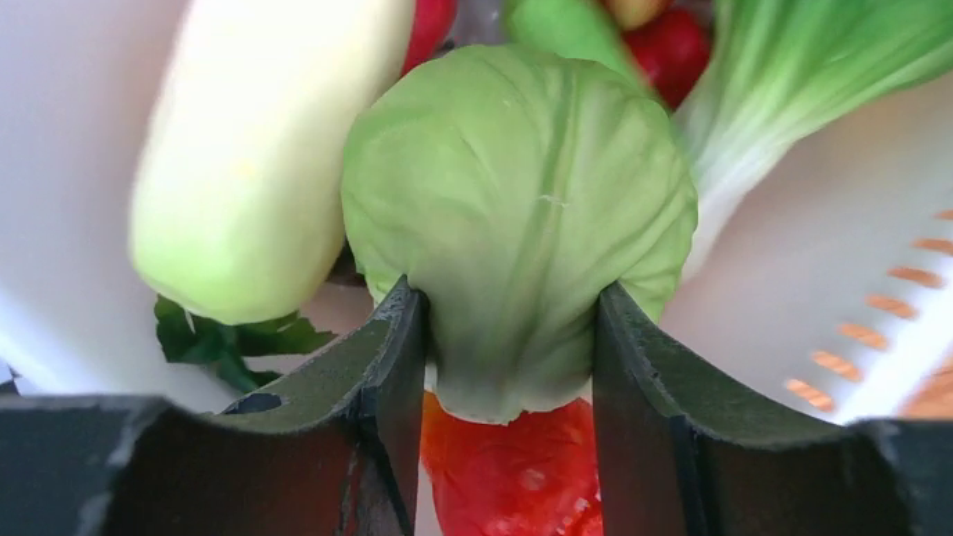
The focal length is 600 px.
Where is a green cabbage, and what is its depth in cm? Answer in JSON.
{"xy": [520, 195], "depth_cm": 12.5}
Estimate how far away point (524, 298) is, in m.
0.125
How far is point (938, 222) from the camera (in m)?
0.180
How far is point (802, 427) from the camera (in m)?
0.064
